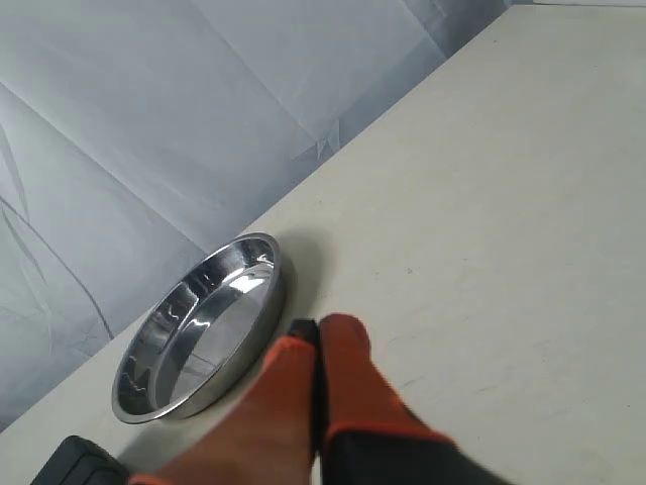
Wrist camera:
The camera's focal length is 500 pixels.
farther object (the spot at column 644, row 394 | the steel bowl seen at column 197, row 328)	the steel bowl seen at column 197, row 328
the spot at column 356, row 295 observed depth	446 mm
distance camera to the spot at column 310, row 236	578 mm
